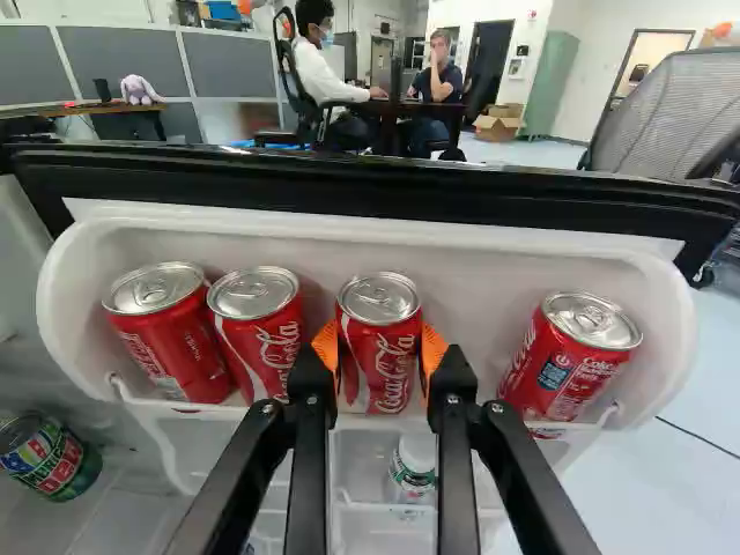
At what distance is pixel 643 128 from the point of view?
0.902m

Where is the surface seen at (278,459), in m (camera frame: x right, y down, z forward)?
(-0.045, 0.075, 0.120)

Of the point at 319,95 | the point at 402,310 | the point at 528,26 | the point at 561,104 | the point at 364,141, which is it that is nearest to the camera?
the point at 402,310

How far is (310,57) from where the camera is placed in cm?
172.4

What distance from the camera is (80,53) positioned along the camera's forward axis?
206.2 centimetres

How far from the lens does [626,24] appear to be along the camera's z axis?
4.735 m

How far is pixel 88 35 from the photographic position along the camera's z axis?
2043 mm

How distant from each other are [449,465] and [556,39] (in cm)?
766.8

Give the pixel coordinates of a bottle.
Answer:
(413, 467)

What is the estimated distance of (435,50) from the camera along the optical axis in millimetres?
2449

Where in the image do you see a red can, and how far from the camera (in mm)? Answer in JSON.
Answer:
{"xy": [382, 389], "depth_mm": 189}

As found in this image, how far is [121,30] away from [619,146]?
3628 mm

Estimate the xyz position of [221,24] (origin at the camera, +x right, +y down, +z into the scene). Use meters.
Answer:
(-1.651, -2.728, 2.776)

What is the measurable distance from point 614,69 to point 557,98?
1.004 meters

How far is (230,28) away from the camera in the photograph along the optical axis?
2.838 meters

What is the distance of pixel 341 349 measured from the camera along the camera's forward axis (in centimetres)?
17.6

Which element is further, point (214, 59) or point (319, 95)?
point (214, 59)

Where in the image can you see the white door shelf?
[463, 238]

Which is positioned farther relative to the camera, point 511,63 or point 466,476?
point 511,63

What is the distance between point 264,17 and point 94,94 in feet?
6.263

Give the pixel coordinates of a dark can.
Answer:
(49, 457)
